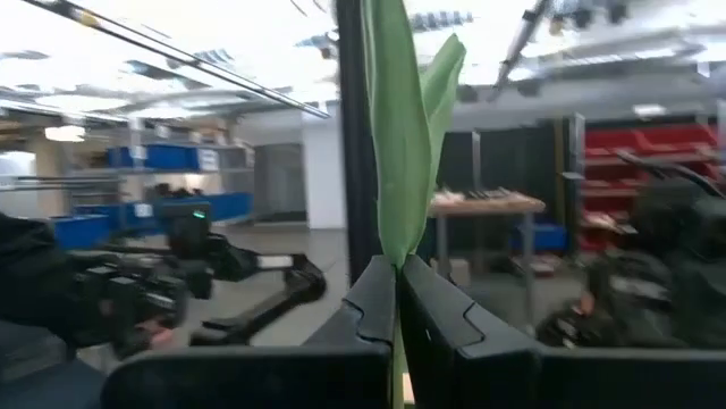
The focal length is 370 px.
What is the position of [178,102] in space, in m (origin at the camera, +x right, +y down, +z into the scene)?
(-2.155, -1.200, 4.235)

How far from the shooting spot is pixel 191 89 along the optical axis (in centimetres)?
429.9

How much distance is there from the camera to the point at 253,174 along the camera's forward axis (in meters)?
4.770

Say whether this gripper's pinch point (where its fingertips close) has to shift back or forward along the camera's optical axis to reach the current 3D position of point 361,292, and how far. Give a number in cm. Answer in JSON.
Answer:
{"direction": "back", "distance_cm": 3.0}

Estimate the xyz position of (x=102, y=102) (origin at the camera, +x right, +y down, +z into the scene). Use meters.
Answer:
(-2.636, -1.042, 3.662)

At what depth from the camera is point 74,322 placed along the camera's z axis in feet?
1.175

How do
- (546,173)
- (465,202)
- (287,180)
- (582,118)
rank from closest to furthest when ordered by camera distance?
(465,202), (582,118), (546,173), (287,180)

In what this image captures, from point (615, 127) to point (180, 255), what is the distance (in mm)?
4418

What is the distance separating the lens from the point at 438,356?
67mm

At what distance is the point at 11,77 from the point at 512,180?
16.015ft

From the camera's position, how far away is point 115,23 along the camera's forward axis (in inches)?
123.93

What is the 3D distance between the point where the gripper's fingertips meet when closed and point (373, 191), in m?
0.368

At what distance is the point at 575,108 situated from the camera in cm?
417.1

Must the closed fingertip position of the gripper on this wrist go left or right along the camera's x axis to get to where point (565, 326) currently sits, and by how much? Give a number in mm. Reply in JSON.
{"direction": "right", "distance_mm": 910}

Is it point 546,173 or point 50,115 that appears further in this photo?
point 546,173

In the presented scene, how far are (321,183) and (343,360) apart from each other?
16.608 ft

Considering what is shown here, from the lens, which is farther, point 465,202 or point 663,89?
point 663,89

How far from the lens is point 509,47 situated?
371.2cm

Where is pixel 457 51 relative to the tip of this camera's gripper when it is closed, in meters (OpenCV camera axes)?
(0.020, -0.069, 0.010)

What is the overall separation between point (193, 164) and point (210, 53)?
4.262 ft

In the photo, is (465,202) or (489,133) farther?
(489,133)

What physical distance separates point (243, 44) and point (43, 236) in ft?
13.535

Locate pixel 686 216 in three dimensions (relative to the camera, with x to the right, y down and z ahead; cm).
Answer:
(30.9, 1.0, 34.8)

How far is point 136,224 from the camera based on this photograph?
2922 mm

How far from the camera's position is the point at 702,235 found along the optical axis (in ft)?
1.061

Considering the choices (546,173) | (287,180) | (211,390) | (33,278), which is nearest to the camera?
(211,390)

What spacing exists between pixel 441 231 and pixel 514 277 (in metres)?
0.854
